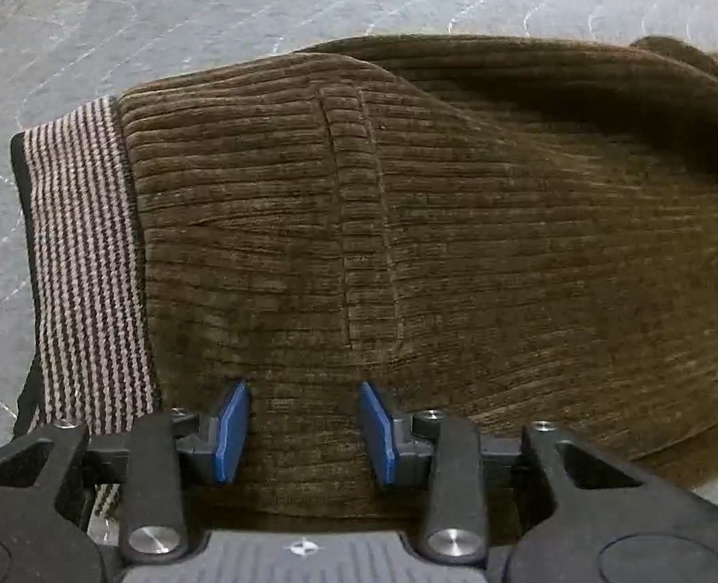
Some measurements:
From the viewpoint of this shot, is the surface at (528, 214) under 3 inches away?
no
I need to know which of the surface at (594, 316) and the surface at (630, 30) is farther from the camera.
the surface at (630, 30)
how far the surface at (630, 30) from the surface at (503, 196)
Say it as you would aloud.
ten inches
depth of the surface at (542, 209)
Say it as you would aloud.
seven inches
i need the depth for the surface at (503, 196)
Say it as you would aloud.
seven inches
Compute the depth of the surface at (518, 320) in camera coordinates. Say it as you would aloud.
six inches
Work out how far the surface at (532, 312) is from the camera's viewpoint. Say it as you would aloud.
six inches
